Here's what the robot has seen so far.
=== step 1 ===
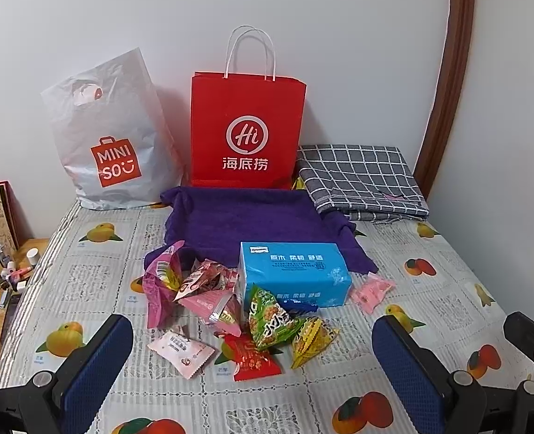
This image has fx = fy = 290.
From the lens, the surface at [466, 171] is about 0.68 metres away.
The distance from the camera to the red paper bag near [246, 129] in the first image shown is 0.57 metres.
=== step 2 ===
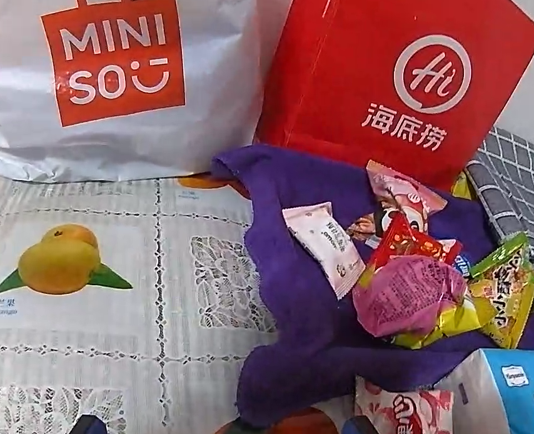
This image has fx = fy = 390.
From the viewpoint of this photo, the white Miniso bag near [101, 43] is 0.23 metres away.
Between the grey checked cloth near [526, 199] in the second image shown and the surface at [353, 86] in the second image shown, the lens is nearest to the surface at [353, 86] in the second image shown.
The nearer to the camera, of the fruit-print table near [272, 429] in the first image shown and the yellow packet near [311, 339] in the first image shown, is the fruit-print table.
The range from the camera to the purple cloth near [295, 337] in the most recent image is 0.21 metres.
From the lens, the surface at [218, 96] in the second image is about 0.28 metres away.
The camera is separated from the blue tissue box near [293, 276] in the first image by 0.38 metres.
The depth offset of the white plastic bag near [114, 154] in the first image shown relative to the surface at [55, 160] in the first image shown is -0.10 metres.
